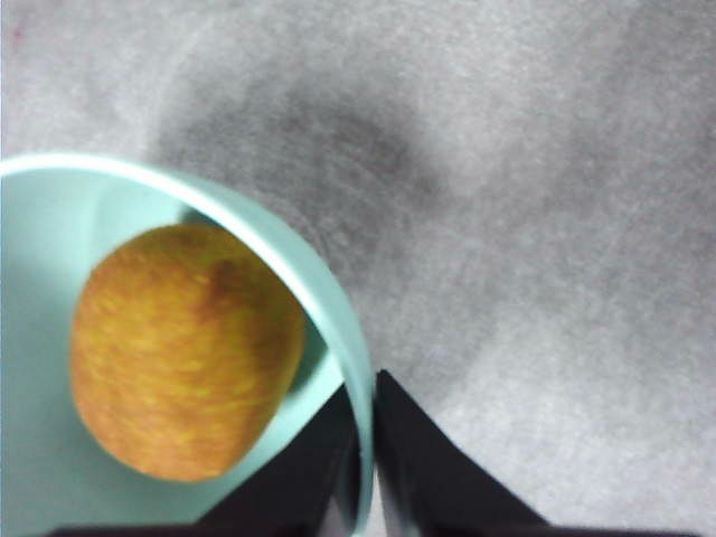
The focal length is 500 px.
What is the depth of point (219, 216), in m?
0.09
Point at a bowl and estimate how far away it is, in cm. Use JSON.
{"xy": [73, 207], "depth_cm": 12.4}
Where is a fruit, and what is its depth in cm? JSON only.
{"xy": [187, 338], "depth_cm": 11.0}
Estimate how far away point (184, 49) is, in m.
0.15
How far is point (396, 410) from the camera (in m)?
0.10
